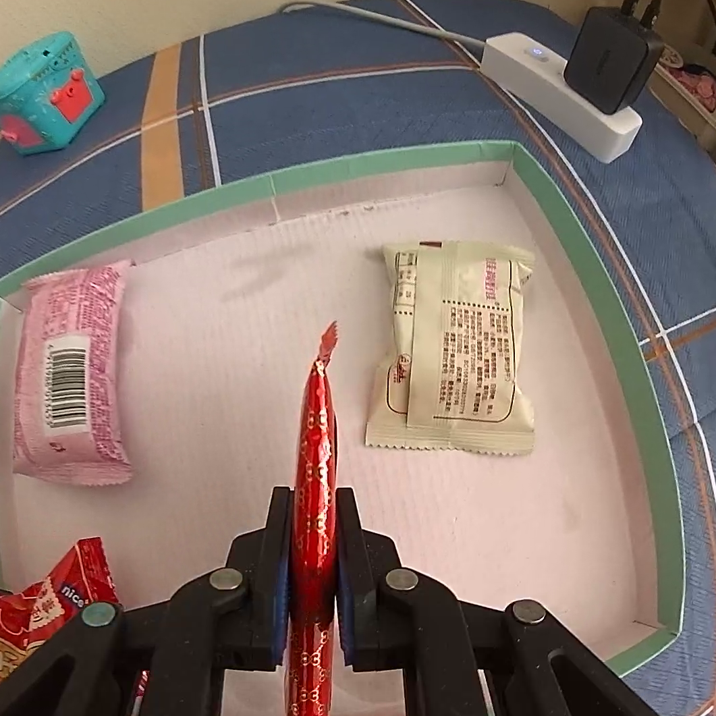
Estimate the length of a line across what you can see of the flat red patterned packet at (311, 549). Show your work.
Real span ≈ 1.1 cm
Edges: (290, 549), (336, 551)
Apparent span = √((336 - 290)² + (551 - 549)²) = 46 px
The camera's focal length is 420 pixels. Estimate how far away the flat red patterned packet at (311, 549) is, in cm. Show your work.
Depth = focal length · real span / apparent span = 420 · 1.1 / 46 = 10.0 cm
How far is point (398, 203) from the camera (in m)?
0.181
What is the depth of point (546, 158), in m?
0.183
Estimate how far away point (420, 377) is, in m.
0.142
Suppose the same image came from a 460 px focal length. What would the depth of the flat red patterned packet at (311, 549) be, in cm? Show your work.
Depth = focal length · real span / apparent span = 460 · 1.1 / 46 = 11.0 cm
